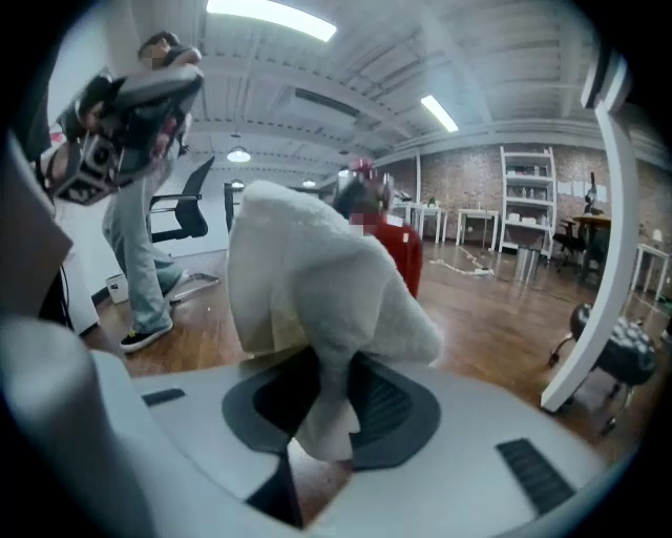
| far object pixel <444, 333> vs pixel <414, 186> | pixel <414, 186> |
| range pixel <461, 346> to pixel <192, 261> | 3.24 m |
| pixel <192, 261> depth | 2.08 m |
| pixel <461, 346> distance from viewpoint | 0.46 m |
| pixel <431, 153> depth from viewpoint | 3.50 m |
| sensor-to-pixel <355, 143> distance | 4.35 m |
